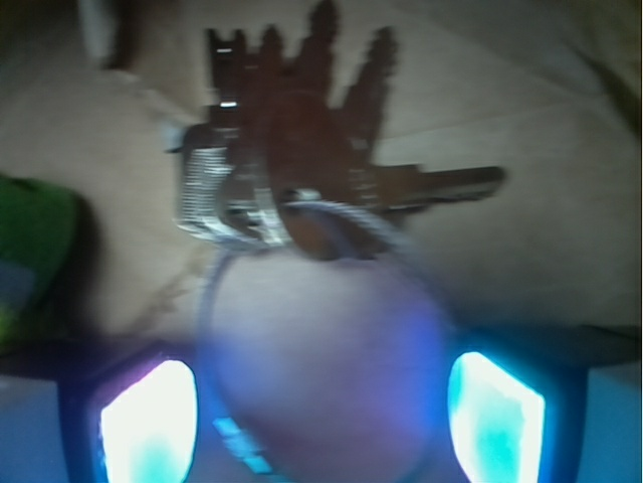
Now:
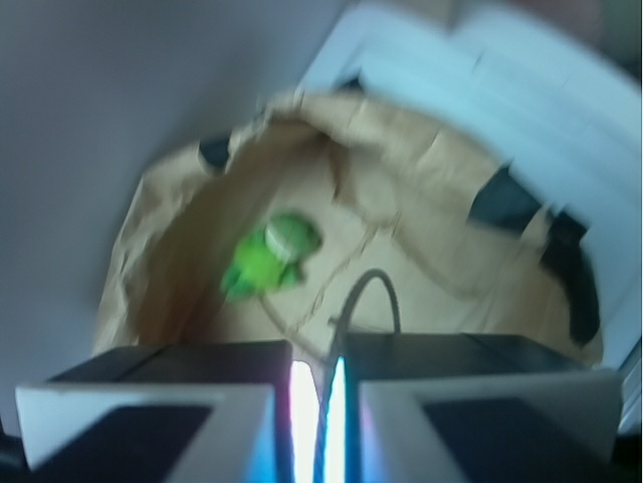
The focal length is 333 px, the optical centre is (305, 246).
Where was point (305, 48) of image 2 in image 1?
out of view
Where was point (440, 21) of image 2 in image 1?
out of view
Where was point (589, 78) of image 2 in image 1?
out of view
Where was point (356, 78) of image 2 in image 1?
out of view
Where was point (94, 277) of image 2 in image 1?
out of view
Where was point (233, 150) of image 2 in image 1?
out of view
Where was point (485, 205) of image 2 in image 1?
moved
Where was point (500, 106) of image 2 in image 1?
out of view
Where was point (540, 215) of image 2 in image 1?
moved
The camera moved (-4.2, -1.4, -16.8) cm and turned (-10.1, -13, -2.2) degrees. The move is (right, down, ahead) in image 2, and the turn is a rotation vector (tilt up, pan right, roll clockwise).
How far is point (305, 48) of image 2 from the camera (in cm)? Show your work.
Same point in image 1: out of view, so can't triangulate
Estimated depth ≈ 24.0 cm
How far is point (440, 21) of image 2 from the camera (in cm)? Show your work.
Same point in image 1: out of view, so can't triangulate
Estimated depth ≈ 21.3 cm
